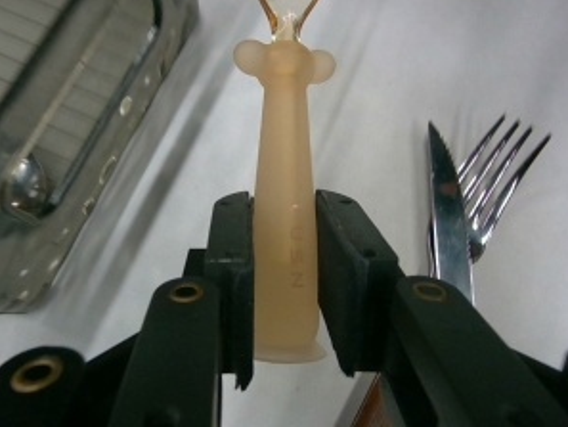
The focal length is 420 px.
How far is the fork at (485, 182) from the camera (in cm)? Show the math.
Physical size ≈ 2.3 cm
Endpoints: (460, 168), (510, 197)
Size in the image = √((510 − 460)² + (197 − 168)²) = 58 px
Distance = focal length × physical size / size in the image = 420 × 2.3 / 58 = 16.7 cm
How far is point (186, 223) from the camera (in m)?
0.165
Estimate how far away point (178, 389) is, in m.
0.049
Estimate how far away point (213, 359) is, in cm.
5.4
